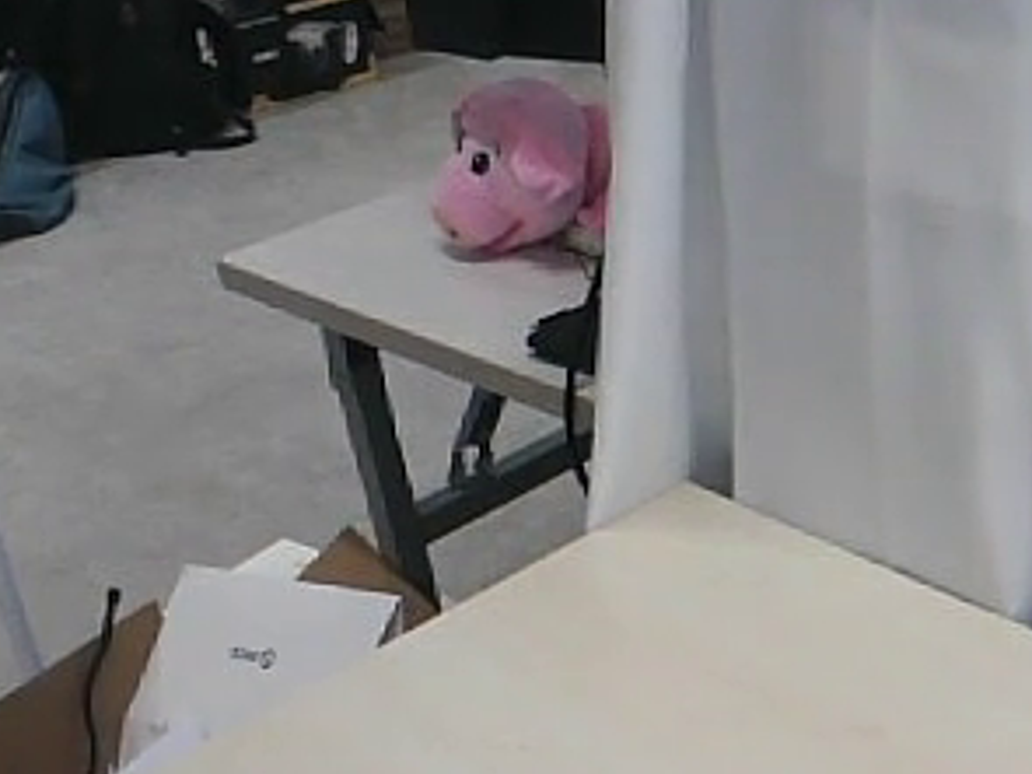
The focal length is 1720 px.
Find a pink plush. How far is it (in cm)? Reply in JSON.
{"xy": [533, 169], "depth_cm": 122.7}
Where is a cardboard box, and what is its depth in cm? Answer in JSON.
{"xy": [19, 754], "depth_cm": 139.2}
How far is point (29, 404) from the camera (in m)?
2.723
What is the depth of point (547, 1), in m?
1.154
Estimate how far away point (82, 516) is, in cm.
241.8
